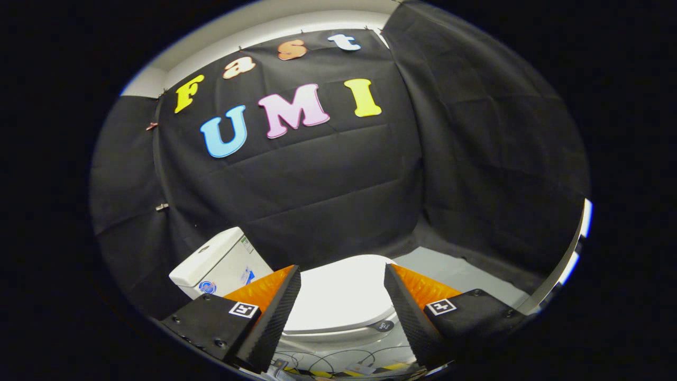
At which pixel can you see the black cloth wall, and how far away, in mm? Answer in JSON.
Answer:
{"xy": [328, 196], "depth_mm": 945}

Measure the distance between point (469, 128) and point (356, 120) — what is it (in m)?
0.625

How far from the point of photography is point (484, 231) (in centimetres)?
68.3

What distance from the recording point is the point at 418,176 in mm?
1030

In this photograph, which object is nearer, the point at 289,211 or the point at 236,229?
the point at 236,229

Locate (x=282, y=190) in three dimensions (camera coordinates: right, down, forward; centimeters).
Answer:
(-32.8, -4.1, 89.2)

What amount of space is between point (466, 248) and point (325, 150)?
3.440ft

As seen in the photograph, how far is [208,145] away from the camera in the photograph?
779 millimetres

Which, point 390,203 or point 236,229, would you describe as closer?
point 236,229

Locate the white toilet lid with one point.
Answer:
(340, 296)

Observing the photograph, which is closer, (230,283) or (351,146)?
(230,283)

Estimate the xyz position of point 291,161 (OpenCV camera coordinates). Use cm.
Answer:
(-27.5, -21.7, 87.2)

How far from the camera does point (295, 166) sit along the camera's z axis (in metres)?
0.881

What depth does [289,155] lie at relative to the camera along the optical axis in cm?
86.5

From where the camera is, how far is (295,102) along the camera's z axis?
0.841 meters

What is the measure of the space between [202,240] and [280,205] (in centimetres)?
66.4

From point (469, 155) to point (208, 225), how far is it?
1564 mm

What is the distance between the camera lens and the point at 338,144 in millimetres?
898

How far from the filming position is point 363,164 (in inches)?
37.23

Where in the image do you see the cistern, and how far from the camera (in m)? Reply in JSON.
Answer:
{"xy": [219, 264], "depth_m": 0.357}
